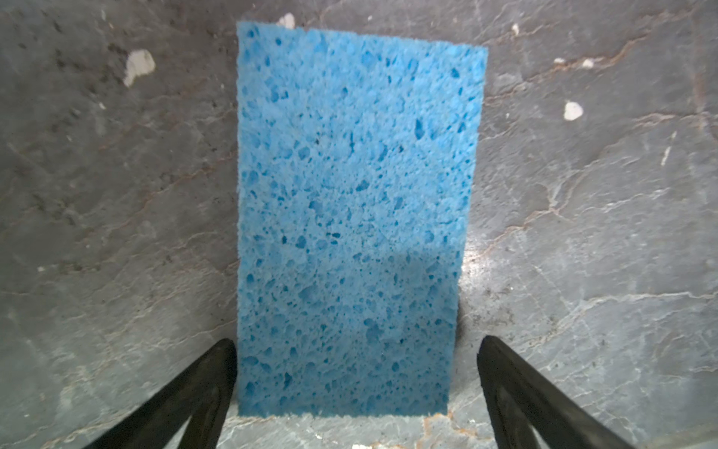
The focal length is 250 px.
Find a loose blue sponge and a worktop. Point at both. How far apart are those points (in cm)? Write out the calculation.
Loose blue sponge: pixel (349, 213), depth ≈ 8.1 cm
Worktop: pixel (117, 194), depth ≈ 9.1 cm
Gap in the image plane ≈ 8.5 cm
Depth gap = 9.1 − 8.1 = 1.0 cm
Straight-line distance = √(gap in the image plane² + depth gap²) = √(8.5² + 1.0²) = 8.6 cm
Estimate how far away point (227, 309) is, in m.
0.098
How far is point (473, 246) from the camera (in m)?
0.101
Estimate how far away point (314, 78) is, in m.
0.075
